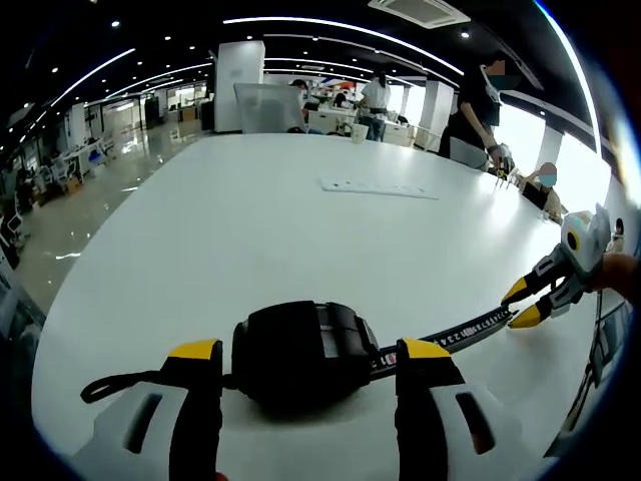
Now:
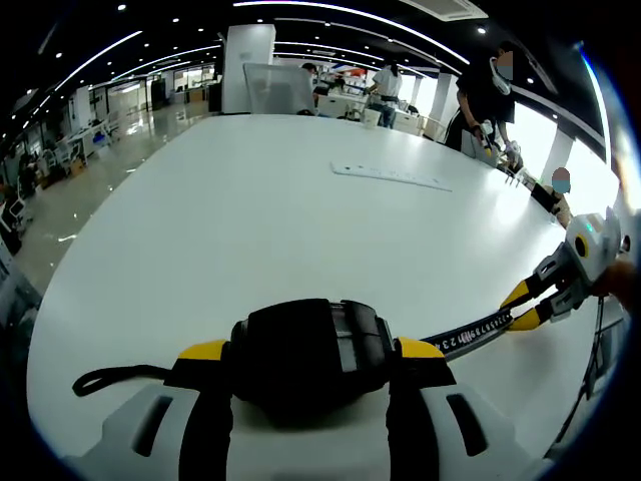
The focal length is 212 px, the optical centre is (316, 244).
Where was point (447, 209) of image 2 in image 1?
[434, 218]
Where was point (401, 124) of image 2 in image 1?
[391, 135]
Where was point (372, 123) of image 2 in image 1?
[360, 138]
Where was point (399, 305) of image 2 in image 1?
[386, 310]
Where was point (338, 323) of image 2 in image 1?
[321, 319]
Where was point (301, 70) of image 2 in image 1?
[291, 87]
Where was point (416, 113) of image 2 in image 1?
[405, 123]
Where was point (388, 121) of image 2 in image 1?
[378, 134]
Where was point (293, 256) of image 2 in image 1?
[287, 269]
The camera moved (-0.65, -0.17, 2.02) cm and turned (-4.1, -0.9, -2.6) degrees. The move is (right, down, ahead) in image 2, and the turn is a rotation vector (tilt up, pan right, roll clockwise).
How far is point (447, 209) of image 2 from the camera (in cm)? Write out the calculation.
Match in image 1: (434, 218)
Lens distortion: too large to triangulate
Depth ~ 34.9 cm
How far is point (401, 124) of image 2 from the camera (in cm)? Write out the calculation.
Match in image 1: (391, 135)
Lens distortion: too large to triangulate
Depth ~ 275.5 cm
